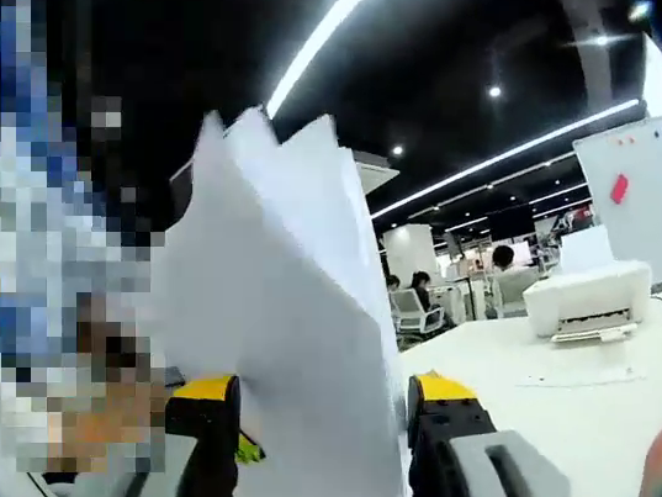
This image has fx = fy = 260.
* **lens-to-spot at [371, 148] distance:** 3.38 m
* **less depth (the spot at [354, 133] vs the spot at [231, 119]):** the spot at [231, 119]
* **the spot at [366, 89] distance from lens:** 2.29 m
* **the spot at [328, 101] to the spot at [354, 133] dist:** 0.69 m
